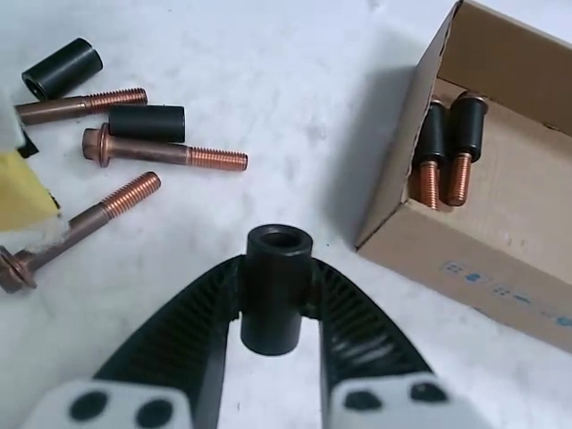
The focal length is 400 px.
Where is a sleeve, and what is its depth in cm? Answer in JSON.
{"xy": [277, 286], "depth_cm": 11.8}
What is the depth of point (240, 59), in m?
0.246
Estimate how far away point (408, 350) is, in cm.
9.1
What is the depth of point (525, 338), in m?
0.188
